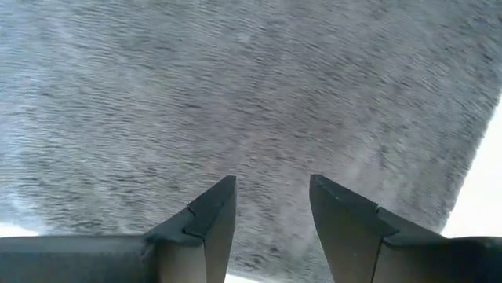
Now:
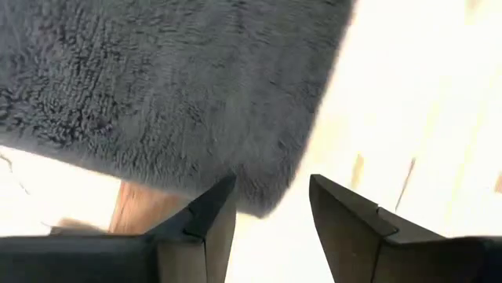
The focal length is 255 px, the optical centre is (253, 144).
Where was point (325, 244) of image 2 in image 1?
on the gripper
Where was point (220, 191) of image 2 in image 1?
on the gripper
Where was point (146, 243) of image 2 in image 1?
on the gripper
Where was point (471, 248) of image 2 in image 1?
on the gripper
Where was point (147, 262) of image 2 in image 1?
on the gripper
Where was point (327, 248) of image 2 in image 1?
on the gripper
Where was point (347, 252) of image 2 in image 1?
on the gripper
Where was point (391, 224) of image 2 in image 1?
on the gripper
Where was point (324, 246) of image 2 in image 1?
on the gripper
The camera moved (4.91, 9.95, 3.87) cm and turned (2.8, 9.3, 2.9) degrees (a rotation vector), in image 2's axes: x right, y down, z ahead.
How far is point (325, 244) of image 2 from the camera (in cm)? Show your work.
Match in image 1: it moves with the camera, so can't triangulate
Estimated depth ≈ 8.9 cm
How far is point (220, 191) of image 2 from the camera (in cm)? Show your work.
Match in image 1: it moves with the camera, so can't triangulate
Estimated depth ≈ 8.4 cm
